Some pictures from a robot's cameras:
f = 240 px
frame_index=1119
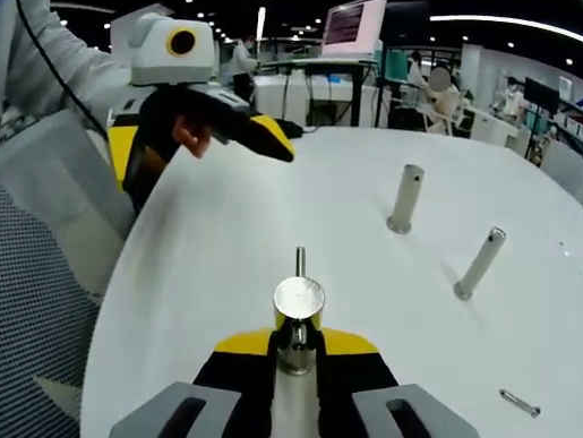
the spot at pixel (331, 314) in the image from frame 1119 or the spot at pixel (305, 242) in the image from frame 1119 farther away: the spot at pixel (305, 242) in the image from frame 1119
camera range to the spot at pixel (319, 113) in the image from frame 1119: 2277 mm
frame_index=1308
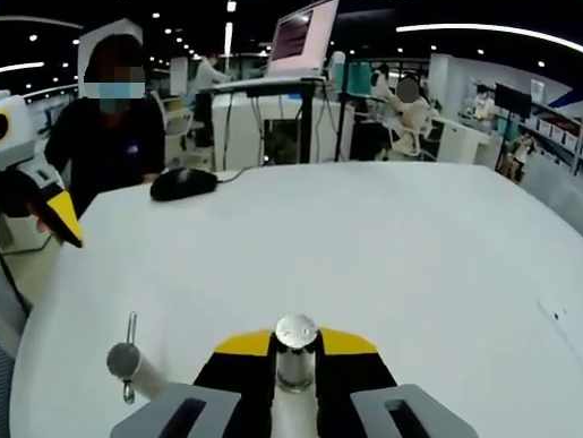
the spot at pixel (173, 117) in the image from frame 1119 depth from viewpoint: 208 mm
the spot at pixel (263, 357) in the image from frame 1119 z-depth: 77 mm
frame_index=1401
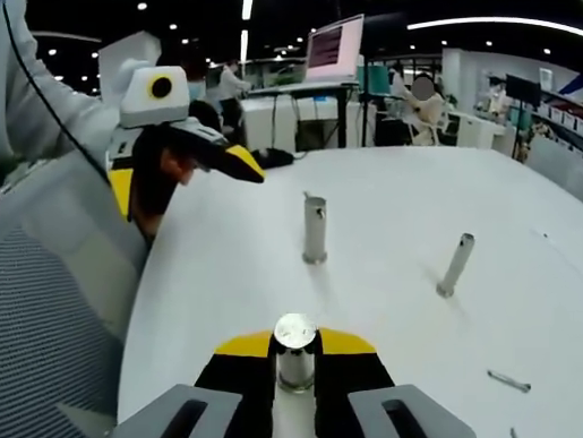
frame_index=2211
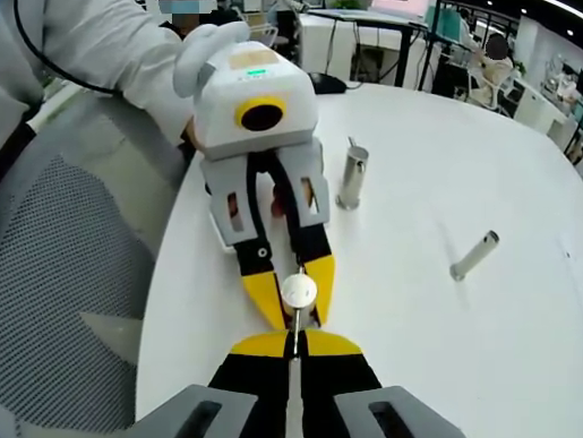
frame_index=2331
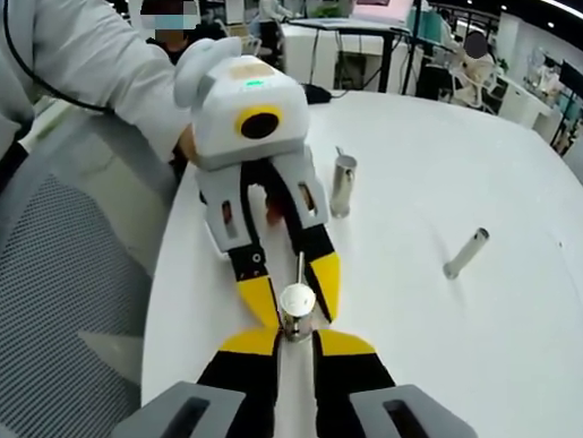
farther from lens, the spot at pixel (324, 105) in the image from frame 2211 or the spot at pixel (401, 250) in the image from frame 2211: the spot at pixel (324, 105) in the image from frame 2211
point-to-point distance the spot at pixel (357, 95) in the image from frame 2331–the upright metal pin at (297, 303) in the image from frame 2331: 506 mm
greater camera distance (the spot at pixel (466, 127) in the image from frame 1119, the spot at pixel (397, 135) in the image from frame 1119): the spot at pixel (466, 127) in the image from frame 1119
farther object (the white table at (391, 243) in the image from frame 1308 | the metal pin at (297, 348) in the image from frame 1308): the white table
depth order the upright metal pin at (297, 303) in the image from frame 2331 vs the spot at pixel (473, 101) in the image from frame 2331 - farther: the spot at pixel (473, 101) in the image from frame 2331
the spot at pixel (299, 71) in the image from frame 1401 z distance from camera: 4245 mm
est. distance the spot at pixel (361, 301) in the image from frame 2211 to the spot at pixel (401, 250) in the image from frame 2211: 66 mm
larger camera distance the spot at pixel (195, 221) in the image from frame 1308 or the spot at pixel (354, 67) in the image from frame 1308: the spot at pixel (354, 67) in the image from frame 1308
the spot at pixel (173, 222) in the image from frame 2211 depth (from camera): 231 mm
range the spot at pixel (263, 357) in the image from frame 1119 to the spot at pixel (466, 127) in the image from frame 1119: 3821 mm
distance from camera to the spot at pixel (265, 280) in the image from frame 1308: 210 mm
